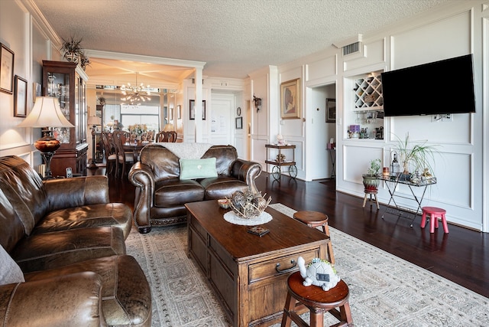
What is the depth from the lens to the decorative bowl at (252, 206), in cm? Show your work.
Opposite edges: (226, 198), (269, 203)
True size parallel to the image plane: about 32.7 cm
Size in pixels = sqrt((269 - 226)^2 + (203 - 198)^2) = 43 px
Focal length: about 290 px
Depth = focal length * true size / size in pixels = 290 * 32.7 / 43 = 220.5 cm
